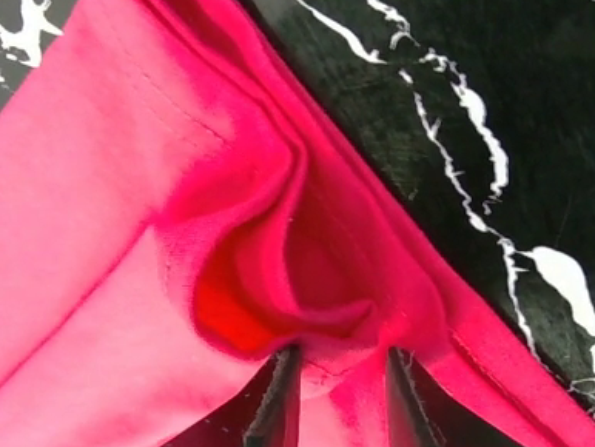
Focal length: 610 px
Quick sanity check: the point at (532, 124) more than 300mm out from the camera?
Nope
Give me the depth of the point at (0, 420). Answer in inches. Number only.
9.8
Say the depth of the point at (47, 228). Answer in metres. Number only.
0.200
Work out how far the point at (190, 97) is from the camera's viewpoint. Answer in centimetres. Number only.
15.1
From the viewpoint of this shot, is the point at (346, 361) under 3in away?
Nope
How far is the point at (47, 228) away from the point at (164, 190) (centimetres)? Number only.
5.4
